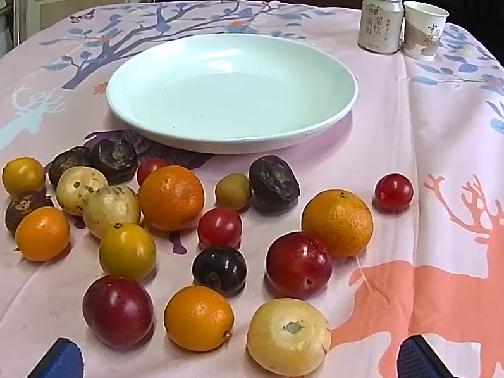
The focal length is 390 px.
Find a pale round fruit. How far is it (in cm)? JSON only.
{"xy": [289, 335], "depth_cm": 18.8}
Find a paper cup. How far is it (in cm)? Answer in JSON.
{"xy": [425, 30], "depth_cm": 48.2}
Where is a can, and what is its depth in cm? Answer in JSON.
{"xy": [381, 22], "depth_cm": 49.0}
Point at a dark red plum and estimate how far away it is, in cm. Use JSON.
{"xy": [118, 310], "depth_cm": 19.5}
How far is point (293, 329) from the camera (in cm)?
19.0
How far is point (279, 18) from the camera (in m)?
0.616
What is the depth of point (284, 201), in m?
0.275
